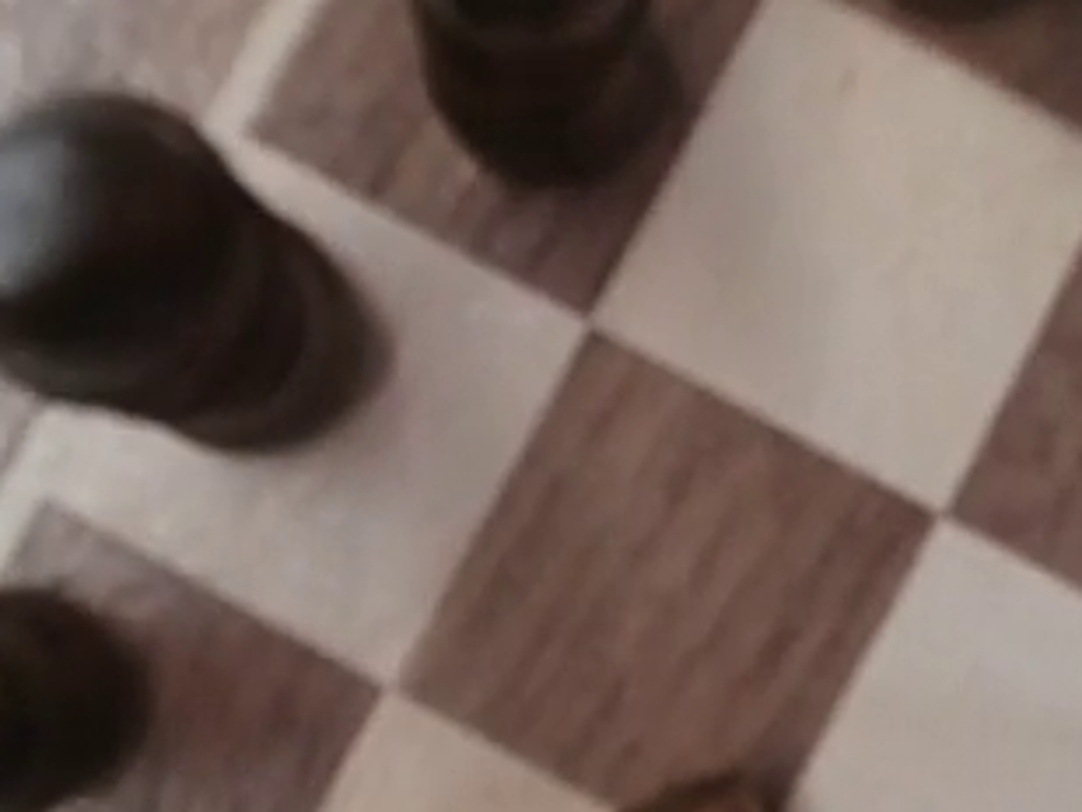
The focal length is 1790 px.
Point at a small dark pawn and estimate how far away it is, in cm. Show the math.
Location: (117, 278)
Edge pixels: (46, 398), (246, 192)
Size in the image = √((246 - 46)² + (398 - 192)²) = 287 px
Real size ≈ 1.4 cm
Depth = focal length × real size / size in the image = 1790 × 1.4 / 287 = 8.7 cm
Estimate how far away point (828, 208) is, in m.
0.131
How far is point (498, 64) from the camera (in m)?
0.103
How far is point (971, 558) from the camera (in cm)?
13.0
